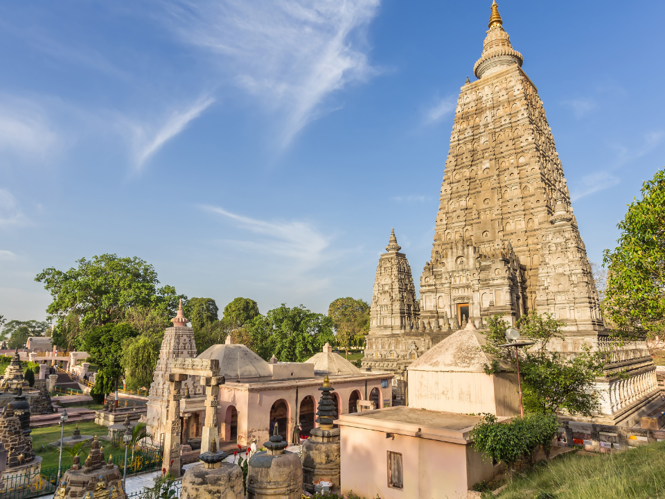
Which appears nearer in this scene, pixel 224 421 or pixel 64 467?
pixel 64 467

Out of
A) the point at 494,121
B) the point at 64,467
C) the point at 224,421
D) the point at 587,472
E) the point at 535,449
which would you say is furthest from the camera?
the point at 494,121

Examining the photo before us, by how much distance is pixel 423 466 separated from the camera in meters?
12.0

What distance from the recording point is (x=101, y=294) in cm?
5162

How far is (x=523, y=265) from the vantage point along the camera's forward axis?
37.1 m

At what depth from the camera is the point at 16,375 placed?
33.8m

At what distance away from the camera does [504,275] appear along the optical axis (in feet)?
111

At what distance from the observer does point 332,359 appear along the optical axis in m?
30.7

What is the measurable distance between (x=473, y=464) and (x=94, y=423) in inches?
1009

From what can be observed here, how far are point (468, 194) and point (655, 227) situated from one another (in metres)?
31.4

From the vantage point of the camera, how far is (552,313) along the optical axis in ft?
96.0

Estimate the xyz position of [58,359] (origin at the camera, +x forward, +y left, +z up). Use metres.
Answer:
(63.10, 40.09, -16.08)

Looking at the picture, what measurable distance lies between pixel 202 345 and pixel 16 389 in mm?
15925

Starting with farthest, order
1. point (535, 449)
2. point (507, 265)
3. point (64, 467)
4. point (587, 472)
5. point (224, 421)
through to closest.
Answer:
point (507, 265) > point (224, 421) > point (64, 467) > point (535, 449) > point (587, 472)

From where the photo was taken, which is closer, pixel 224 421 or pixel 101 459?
pixel 101 459

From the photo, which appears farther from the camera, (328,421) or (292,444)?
(292,444)

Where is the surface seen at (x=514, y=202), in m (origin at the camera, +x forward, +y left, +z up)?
(38.64, -16.23, 4.17)

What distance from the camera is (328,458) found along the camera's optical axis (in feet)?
47.2

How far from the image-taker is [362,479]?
13.3 m

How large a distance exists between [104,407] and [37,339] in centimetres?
5938

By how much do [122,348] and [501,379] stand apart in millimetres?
32258

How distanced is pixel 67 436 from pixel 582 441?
25309 millimetres

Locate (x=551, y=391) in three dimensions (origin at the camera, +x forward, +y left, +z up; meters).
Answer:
(15.97, -8.06, -5.25)
